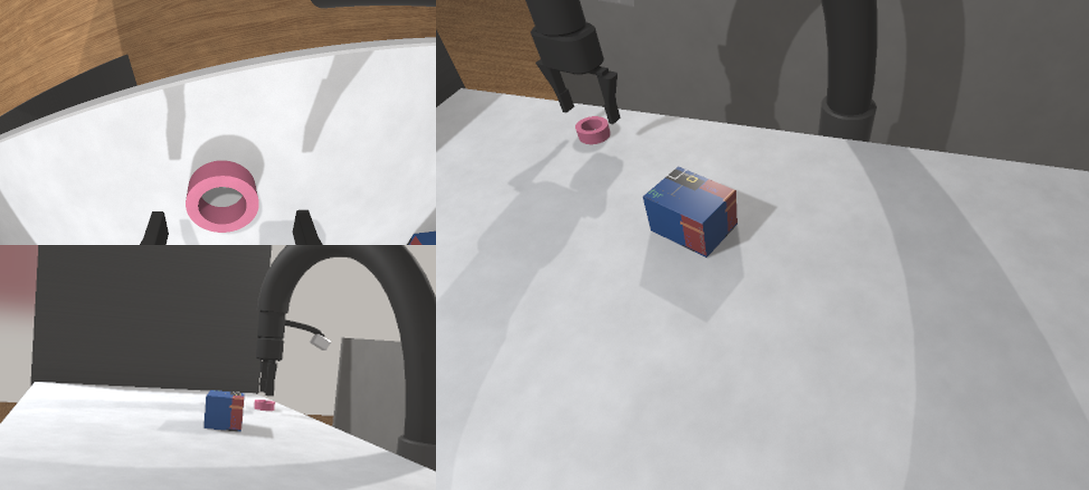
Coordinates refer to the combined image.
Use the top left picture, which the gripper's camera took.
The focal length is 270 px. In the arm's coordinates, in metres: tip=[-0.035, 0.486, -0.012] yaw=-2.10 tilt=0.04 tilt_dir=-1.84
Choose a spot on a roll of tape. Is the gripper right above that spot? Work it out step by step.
Roll of tape: pixel (221, 215)
Spot straight below the gripper: (228, 188)
Error right in the image: about -0.005 m
Error up in the image: about -0.017 m
Image right, in the arm's axes = (cos(yaw), sin(yaw)) = (cos(-2.10), sin(-2.10)) = (-0.505, -0.863)
Image up, in the arm's axes = (-sin(yaw), cos(yaw)) = (0.863, -0.505)
Move = error right * image right + error up * image up = -0.005 * (-0.505, -0.863) + (-0.017) * (0.863, -0.505) = (-0.012, 0.013) m
Goal = tip + move = (-0.035, 0.486) + (-0.012, 0.013) = (-0.047, 0.499) m
Length of the move = sqrt((-0.012)^2 + 0.013^2) = 0.018 m
Lined up (within 0.02 m)? 0.018 < 0.02, so yes
